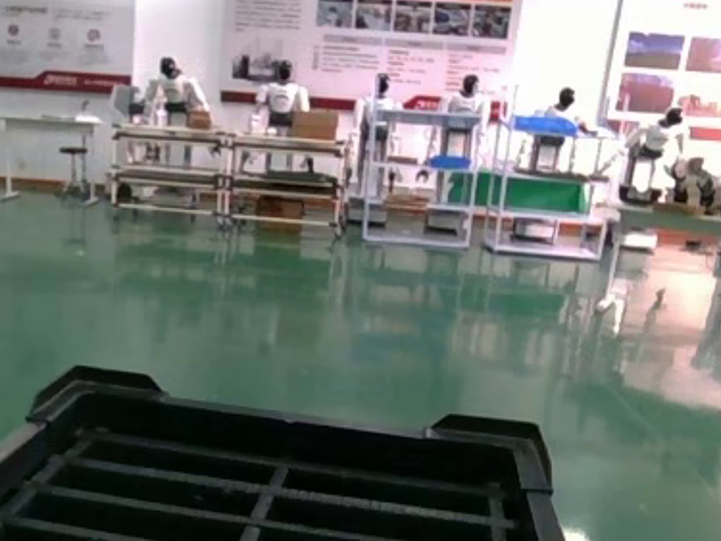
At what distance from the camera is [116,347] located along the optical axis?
3.293 m

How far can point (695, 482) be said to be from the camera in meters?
2.655

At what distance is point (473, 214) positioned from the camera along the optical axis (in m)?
6.357

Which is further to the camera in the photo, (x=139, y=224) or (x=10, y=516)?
(x=139, y=224)

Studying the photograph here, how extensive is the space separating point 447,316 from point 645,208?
1511 millimetres

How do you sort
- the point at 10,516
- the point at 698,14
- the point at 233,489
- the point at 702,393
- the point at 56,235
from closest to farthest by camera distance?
the point at 10,516 → the point at 233,489 → the point at 702,393 → the point at 56,235 → the point at 698,14

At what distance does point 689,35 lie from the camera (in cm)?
638.7

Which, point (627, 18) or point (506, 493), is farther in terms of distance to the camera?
point (627, 18)

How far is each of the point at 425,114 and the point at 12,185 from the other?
3.767 meters

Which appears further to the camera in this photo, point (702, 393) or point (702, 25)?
point (702, 25)

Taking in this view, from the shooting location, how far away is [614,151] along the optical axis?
6165 millimetres

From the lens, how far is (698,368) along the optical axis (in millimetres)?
3999

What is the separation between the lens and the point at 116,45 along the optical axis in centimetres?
657.7

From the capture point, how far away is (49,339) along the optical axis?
10.854 feet

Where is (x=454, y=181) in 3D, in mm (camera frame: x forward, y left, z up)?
(6271, -738, 698)

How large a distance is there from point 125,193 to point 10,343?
3.457 metres

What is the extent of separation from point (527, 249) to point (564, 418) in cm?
336.6

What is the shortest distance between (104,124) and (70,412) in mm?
6614

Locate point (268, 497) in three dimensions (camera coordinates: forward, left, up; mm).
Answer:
(452, 57, -140)

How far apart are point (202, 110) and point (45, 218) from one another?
1.576 meters

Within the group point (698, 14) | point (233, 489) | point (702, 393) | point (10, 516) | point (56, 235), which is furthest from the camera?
point (698, 14)

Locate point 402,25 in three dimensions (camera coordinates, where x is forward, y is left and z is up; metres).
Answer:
(6.502, -0.329, 2.007)

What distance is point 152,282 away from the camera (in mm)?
4471
